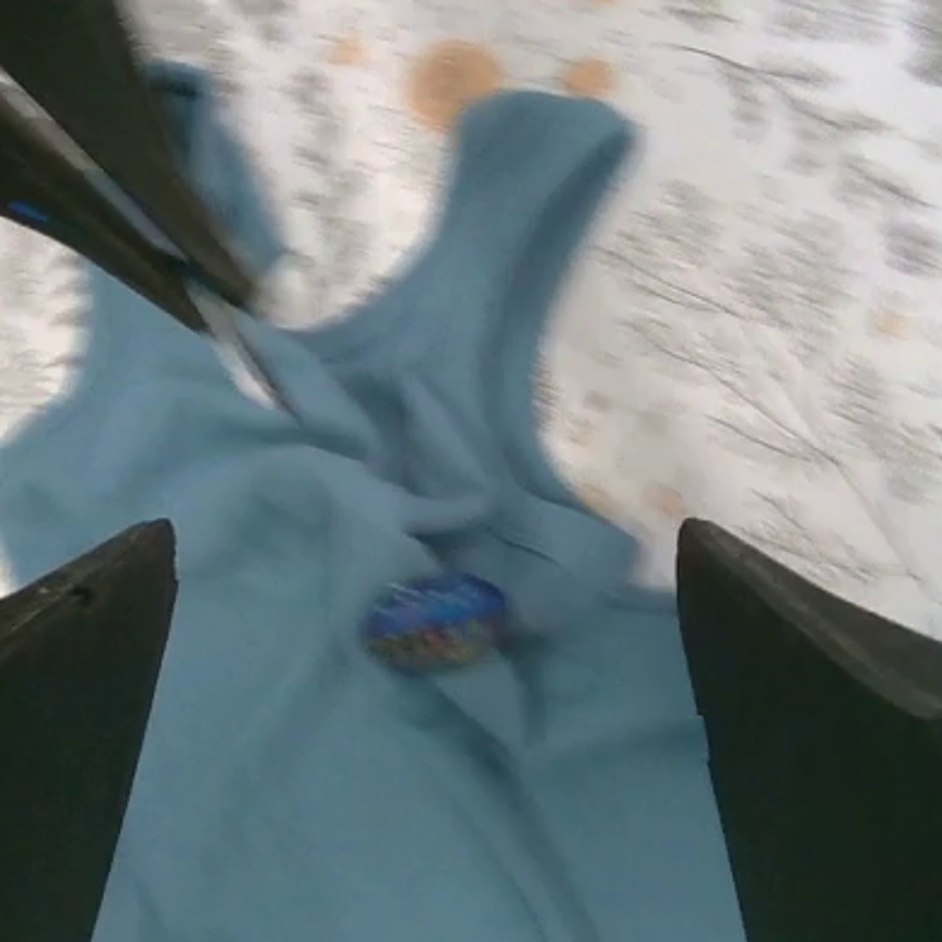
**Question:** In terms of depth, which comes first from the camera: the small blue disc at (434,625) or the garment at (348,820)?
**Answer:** Between the small blue disc at (434,625) and the garment at (348,820), the one closer to the camera is the small blue disc.

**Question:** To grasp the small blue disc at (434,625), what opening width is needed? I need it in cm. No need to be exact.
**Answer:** The small blue disc at (434,625) is approximately 4 centimetres in width.

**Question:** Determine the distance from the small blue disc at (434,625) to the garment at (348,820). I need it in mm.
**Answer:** Measured in 3D, the distance from the small blue disc at (434,625) to the garment at (348,820) is 109 millimetres.

